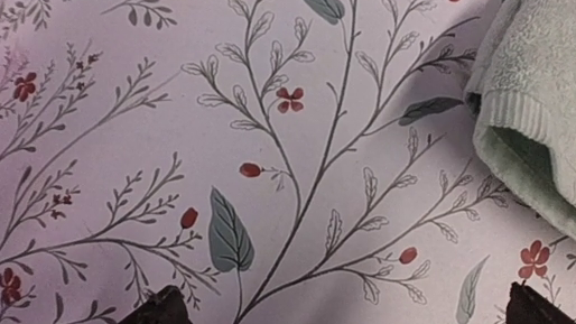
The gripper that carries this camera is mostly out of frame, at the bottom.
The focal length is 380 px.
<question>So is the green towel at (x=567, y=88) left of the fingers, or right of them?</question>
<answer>Right</answer>
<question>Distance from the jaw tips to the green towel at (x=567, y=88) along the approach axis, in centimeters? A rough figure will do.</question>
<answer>8 cm</answer>
